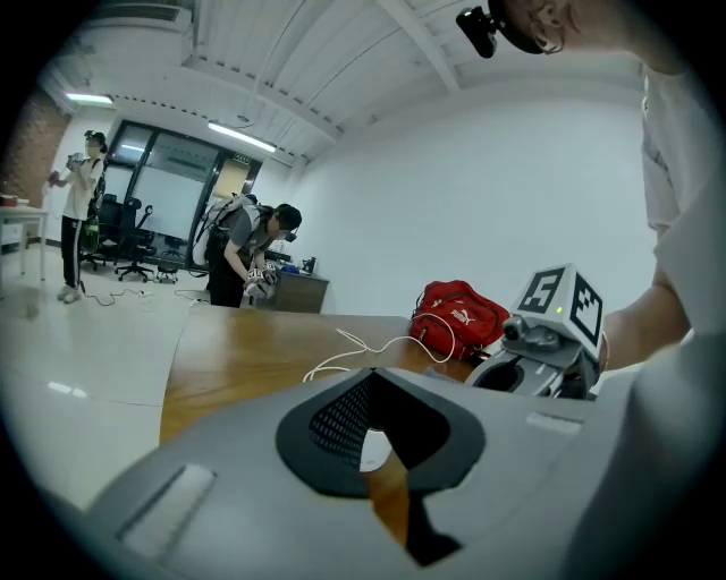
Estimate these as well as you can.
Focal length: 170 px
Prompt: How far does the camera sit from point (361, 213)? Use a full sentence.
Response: From the lens, point (361, 213) is about 1.50 metres away.

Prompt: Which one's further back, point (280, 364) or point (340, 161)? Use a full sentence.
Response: Of point (280, 364) and point (340, 161), the more distant from the viewpoint is point (340, 161).

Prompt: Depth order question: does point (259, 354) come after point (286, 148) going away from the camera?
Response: nope

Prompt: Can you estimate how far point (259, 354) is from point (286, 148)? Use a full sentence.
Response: Measured point to point, point (286, 148) and point (259, 354) are 4.16 metres apart.

